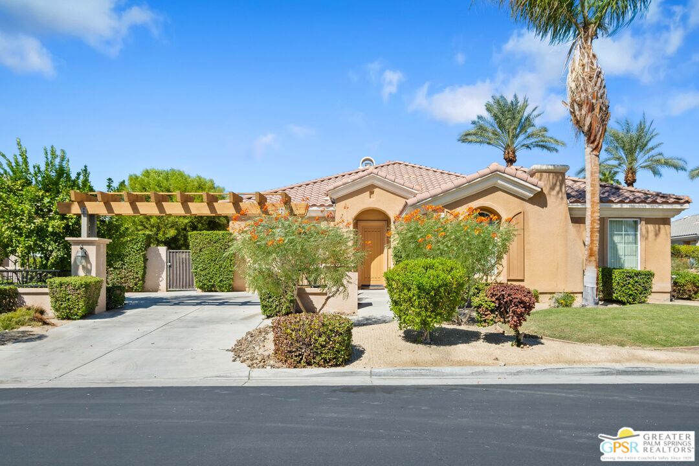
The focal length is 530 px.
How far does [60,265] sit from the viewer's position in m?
15.8

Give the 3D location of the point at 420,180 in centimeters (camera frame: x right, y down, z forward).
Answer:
(276, -206, 2081)

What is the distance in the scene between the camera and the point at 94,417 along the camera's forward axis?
20.8 feet

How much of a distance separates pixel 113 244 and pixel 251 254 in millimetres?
8360

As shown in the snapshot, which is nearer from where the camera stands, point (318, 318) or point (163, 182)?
point (318, 318)

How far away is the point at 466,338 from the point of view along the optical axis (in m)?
10.2

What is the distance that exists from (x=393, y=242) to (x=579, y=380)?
578 centimetres

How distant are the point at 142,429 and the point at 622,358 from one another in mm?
7751

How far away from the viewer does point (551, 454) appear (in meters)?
5.01

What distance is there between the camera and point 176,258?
22.1 meters

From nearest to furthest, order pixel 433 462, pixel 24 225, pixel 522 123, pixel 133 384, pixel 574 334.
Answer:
pixel 433 462 → pixel 133 384 → pixel 574 334 → pixel 24 225 → pixel 522 123

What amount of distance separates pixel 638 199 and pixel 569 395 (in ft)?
38.0

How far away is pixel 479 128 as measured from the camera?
28.8 m

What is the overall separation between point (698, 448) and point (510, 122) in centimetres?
2466

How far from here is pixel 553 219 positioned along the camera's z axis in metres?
16.0

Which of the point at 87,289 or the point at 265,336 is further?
the point at 87,289

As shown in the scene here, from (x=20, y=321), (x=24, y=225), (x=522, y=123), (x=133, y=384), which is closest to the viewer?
(x=133, y=384)

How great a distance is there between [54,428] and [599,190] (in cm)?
1568

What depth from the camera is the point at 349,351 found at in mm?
9023

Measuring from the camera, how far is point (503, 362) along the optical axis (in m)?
8.97

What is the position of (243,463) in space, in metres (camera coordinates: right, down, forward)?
(-0.96, 2.09, 4.86)

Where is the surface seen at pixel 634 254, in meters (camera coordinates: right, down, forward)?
(9.01, 0.69, 16.88)
